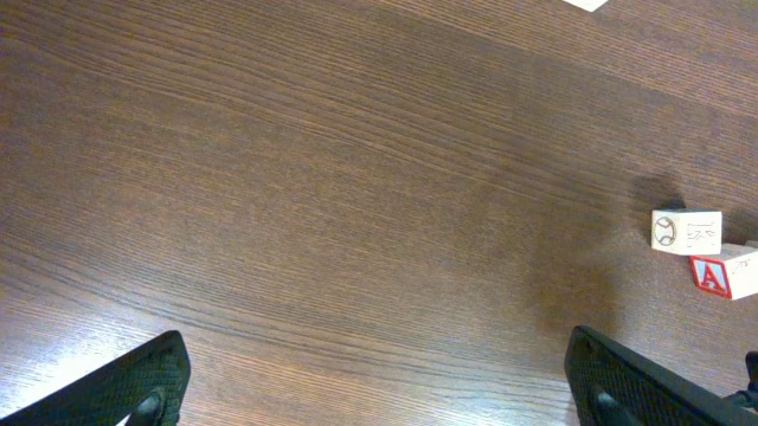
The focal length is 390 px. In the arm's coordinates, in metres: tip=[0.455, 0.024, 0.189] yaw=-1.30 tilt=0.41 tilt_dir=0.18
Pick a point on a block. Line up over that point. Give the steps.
Block: at (685, 226)
Spot straight below the gripper: (368, 247)
Offset right in the image ~ 0.224 m
Offset up in the image ~ 0.019 m
Image right, in the arm's axes = (cos(yaw), sin(yaw)) = (cos(-1.30), sin(-1.30)) = (0.267, -0.964)
Image up, in the arm's axes = (-sin(yaw), cos(yaw)) = (0.964, 0.267)
Move = offset right * image right + offset up * image up = 0.224 * (0.267, -0.964) + 0.019 * (0.964, 0.267) = (0.078, -0.211) m
Target = tip + move = (0.455, 0.024) + (0.078, -0.211) = (0.533, -0.187) m
Length of the move = sqrt(0.078**2 + (-0.211)**2) = 0.225 m
Lined up before moving (within 0.02 m)? 0.225 >= 0.02, so no
